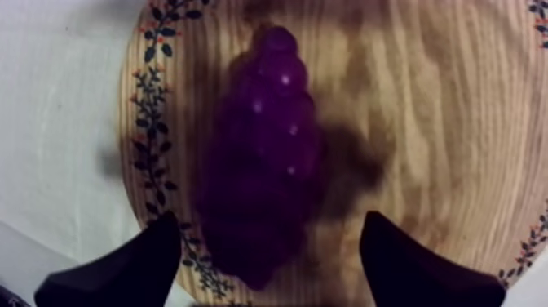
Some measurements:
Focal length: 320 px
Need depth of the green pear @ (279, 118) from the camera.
not found

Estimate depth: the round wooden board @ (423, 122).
16.4 centimetres

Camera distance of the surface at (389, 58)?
15.5 centimetres

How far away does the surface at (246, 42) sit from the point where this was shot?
15.3 centimetres

